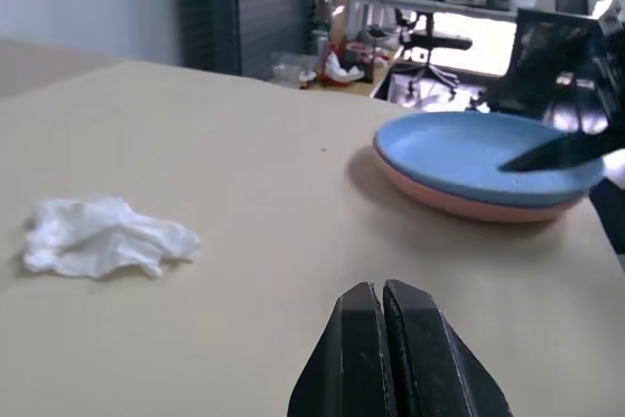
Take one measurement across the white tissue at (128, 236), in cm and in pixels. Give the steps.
Physical size ≈ 9.8 cm
Edge pixels: (27, 238), (197, 235)
Size in pixels = sqrt((197 - 27)^2 + (238 - 235)^2) = 170 px
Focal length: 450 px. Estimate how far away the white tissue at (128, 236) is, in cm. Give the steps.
Depth = focal length * physical size / size in pixels = 450 * 9.8 / 170 = 25.9 cm
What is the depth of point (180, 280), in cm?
25.0
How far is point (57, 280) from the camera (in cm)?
24.0
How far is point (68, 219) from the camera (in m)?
0.27
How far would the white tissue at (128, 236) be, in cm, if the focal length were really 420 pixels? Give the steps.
Depth = focal length * physical size / size in pixels = 420 * 9.8 / 170 = 24.2 cm
